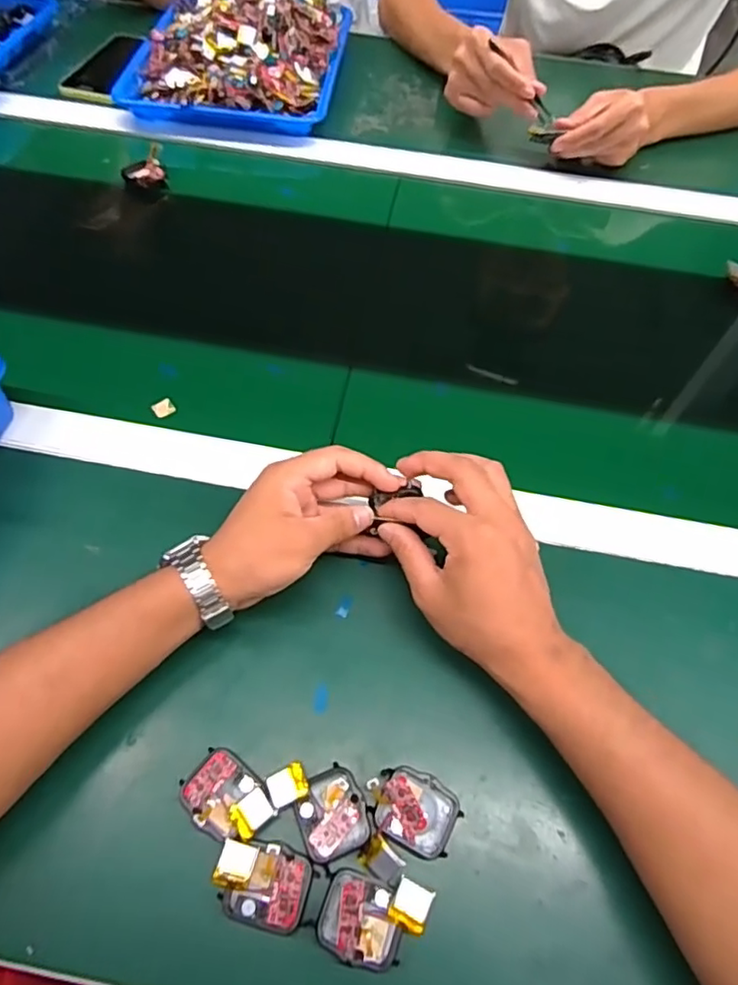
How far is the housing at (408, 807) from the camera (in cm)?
34.0
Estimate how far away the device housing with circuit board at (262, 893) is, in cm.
31.6
